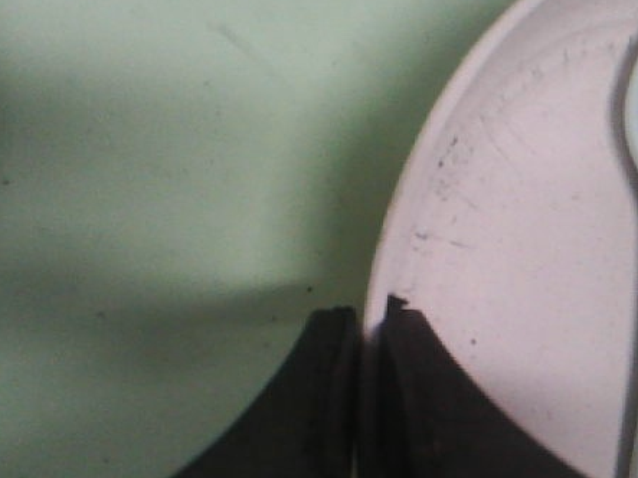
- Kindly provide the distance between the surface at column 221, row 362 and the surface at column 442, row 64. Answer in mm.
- 93 millimeters.
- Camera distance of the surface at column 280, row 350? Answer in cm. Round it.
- 14 centimeters.
